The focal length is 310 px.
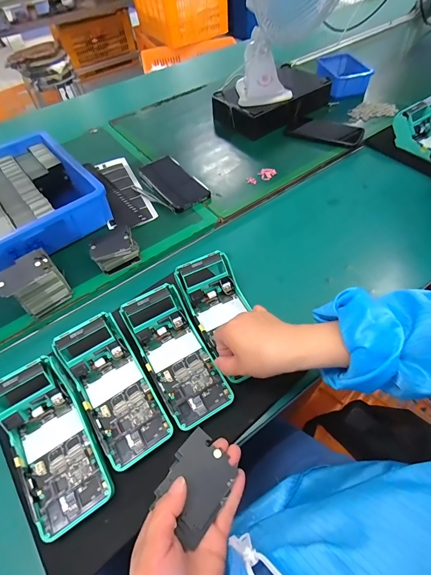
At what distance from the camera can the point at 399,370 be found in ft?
0.935

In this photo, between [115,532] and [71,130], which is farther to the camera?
[71,130]

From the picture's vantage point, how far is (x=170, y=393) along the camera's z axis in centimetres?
37.8

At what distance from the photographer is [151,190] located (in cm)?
63.5

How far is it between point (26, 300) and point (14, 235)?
0.113m

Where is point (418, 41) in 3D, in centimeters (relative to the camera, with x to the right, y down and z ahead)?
(67.6, -82.1, 104.5)

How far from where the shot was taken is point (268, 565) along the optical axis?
209mm

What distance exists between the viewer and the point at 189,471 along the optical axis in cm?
29.3

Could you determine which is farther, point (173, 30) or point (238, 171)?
point (173, 30)

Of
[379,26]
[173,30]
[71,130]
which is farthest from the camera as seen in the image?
[71,130]

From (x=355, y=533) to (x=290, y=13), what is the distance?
2.707 feet

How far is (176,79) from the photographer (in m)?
2.210

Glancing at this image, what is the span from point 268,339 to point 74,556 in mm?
281

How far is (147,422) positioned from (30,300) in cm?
24.4

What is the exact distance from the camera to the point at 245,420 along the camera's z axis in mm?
365

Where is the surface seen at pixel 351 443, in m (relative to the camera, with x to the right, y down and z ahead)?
(0.254, 0.290, 0.583)

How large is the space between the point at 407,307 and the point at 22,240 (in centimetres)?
52.7

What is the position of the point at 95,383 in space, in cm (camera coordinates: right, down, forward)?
(-15.2, 12.1, 39.7)

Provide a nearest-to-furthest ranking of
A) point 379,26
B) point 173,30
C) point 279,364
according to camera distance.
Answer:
1. point 279,364
2. point 379,26
3. point 173,30

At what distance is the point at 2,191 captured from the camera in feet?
1.851

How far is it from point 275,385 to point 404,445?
0.362 m

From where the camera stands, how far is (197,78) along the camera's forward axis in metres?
2.149
